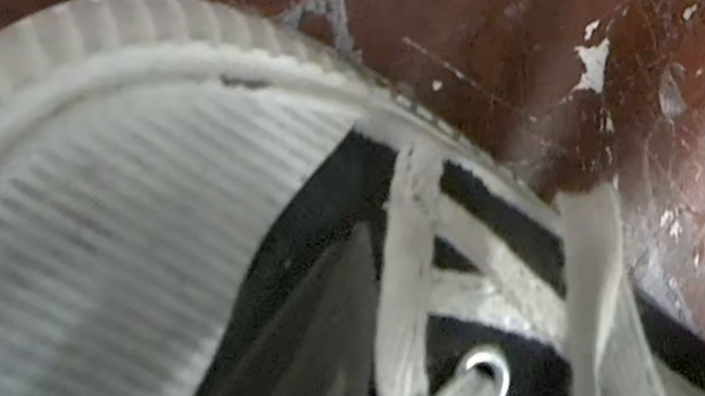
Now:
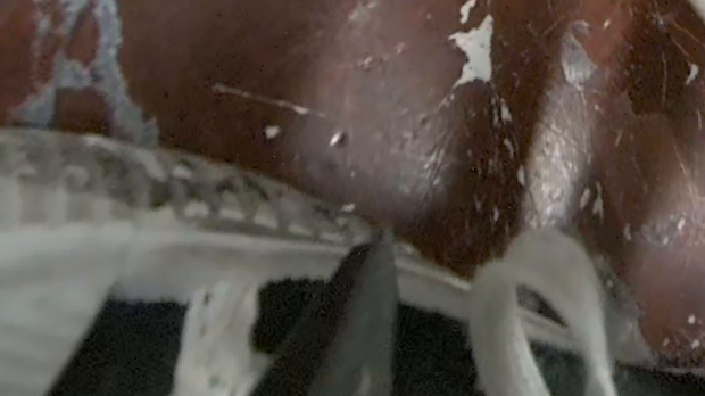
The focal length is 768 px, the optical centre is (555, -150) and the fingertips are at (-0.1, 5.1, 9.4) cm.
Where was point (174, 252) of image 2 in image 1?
[392, 116]
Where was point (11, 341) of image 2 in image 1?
[302, 127]
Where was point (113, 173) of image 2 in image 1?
[350, 61]
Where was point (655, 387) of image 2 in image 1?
[687, 341]
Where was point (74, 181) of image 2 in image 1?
[331, 55]
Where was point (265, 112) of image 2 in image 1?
[434, 68]
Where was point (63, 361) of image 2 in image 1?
[329, 151]
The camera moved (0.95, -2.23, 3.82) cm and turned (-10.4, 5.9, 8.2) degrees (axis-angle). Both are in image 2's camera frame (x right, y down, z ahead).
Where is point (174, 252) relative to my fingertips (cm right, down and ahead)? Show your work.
Same point in image 1: (392, 116)
Lens distortion: small
Corrected for the turn = (392, 116) rotated by (10.4, -5.9, -8.2) degrees = (347, -2)
Disparity in y = -2 − 252 = -254 px
Pixels from centre = -2 − (-150) = 148 px
Depth = (focal length × move down − pixels from centre × move ahead) ÷ disparity = (768 × (-2.23) − 148 × 3.82) ÷ (-254) = (-1712.64 − 565.36) ÷ (-254) = -2278 ÷ (-254) = 9.0 cm
Right of the camera ≈ -4.5 cm
Down from the camera ≈ 4.4 cm
Offset = (right, down, depth) − fingertips = (-4.5, 4.4, 9.0) − (-0.1, 5.1, 9.4) = (-4.4, -0.7, -0.4) cm
Would closing now pinch that exact spot? maybe
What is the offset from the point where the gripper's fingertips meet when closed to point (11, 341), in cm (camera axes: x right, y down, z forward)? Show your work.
Same point in image 1: (302, 127)
Lens distortion: small
Corrected for the turn = (302, 127) rotated by (10.4, -5.9, -8.2) degrees = (259, 23)
Disparity in y = 23 − 341 = -318 px
Pixels from centre = 23 − (-150) = 173 px
Depth = (focal length × move down − pixels from centre × move ahead) ÷ disparity = (768 × (-2.23) − 173 × 3.82) ÷ (-318) = (-1712.64 − 660.86) ÷ (-318) = -2373.5 ÷ (-318) = 7.5 cm
Right of the camera ≈ -5.3 cm
Down from the camera ≈ 4.5 cm
Offset = (right, down, depth) − fingertips = (-5.3, 4.5, 7.5) − (-0.1, 5.1, 9.4) = (-5.2, -0.6, -1.9) cm
Would closing now pinch that exact spot? no
